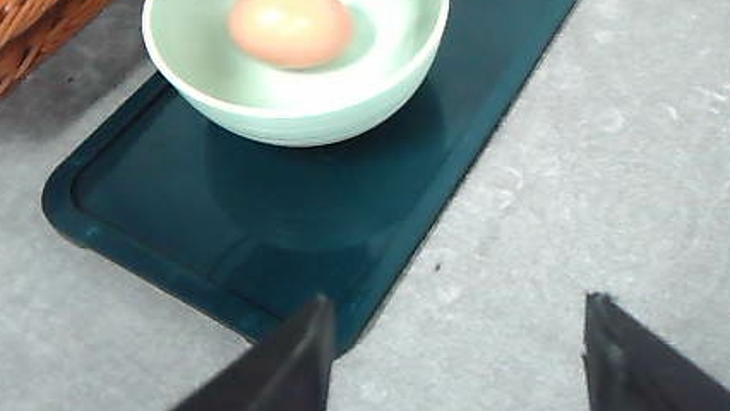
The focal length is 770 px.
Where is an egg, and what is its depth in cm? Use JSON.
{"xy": [293, 26], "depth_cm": 37.4}
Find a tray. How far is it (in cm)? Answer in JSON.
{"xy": [244, 228], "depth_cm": 34.6}
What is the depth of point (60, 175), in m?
0.359
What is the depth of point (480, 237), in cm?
34.9
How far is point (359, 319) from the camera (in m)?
0.319
